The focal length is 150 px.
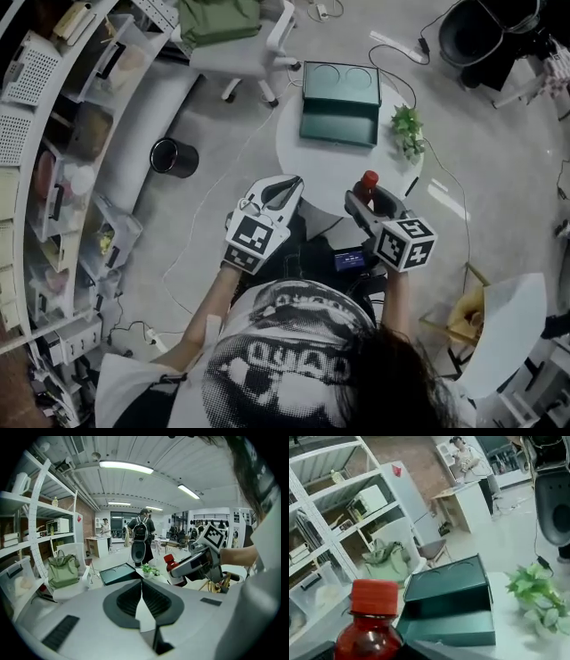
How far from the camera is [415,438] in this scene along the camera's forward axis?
359.1 cm

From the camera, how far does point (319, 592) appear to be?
0.84 meters

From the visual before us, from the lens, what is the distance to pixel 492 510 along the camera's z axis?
300.2cm

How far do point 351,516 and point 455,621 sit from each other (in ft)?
5.95

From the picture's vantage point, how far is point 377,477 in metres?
1.65

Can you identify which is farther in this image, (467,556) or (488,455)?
(488,455)

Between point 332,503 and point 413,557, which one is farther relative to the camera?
point 332,503

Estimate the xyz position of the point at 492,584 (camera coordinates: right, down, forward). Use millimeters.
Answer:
(197, 106, 468)

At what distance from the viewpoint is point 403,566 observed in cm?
110.3

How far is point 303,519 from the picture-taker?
49.42 inches

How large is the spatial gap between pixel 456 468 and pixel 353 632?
4.63 meters

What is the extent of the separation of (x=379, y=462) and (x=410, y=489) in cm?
108.2

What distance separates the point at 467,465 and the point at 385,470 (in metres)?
1.66

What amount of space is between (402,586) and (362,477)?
1169 mm

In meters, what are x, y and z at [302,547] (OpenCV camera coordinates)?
(-0.887, -0.032, 0.790)

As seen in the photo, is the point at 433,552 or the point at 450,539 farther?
the point at 450,539

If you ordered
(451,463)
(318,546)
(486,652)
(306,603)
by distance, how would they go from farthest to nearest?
(451,463), (318,546), (306,603), (486,652)

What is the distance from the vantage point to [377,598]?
87mm

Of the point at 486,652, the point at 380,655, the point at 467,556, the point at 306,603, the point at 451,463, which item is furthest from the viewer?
the point at 451,463

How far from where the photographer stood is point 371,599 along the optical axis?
0.282 feet

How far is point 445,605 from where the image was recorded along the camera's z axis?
411 mm

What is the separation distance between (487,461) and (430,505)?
2.44 meters

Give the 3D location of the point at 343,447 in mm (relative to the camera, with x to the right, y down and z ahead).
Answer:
(-793, -1115, 1246)
